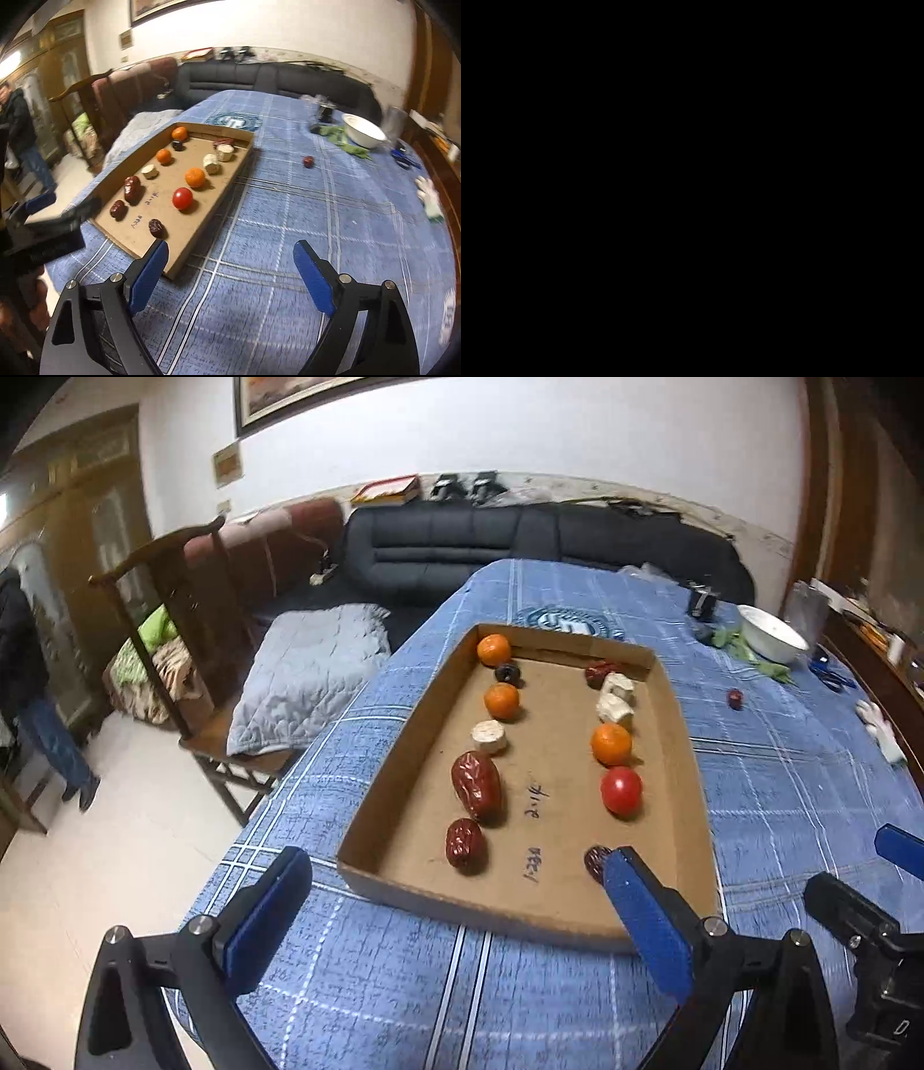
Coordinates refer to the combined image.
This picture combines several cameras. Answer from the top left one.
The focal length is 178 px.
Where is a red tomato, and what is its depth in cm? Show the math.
Position in the image: (182, 198)
Edge pixels: (174, 205), (190, 190)
Span in pixels = √((190 − 174)² + (205 − 190)²) = 22 px
Physical span ≈ 3.1 cm
Depth = focal length × physical span / span in pixels = 178 × 3.1 / 22 = 25.1 cm
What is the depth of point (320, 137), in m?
0.400
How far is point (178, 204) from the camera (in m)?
0.234
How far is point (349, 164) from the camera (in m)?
0.317
